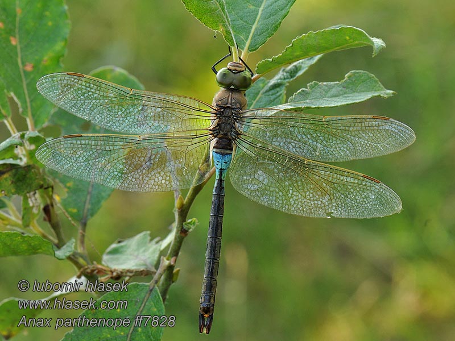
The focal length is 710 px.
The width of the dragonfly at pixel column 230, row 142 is 0.096 m.
